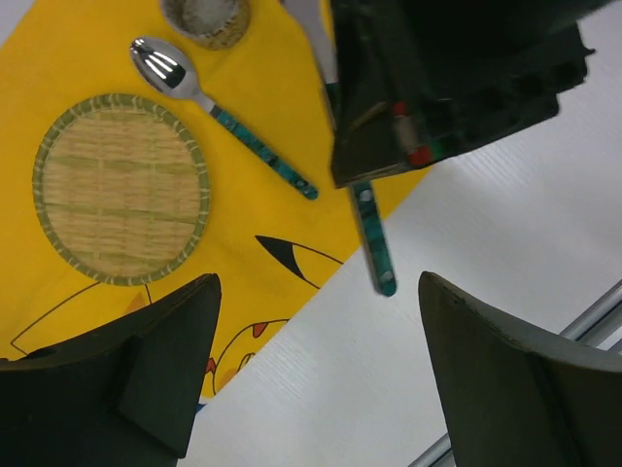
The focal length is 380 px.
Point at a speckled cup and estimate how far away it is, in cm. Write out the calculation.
Location: (215, 23)
Endpoints: (169, 24), (248, 24)
Size in pixels = 248 − 169 = 79 px
Actual size ≈ 6.5 cm
Distance = focal length × actual size ÷ size in pixels = 380 × 6.5 ÷ 79 = 31.3 cm
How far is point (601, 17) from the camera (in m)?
0.306
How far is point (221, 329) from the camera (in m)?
0.376
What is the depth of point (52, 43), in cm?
35.9
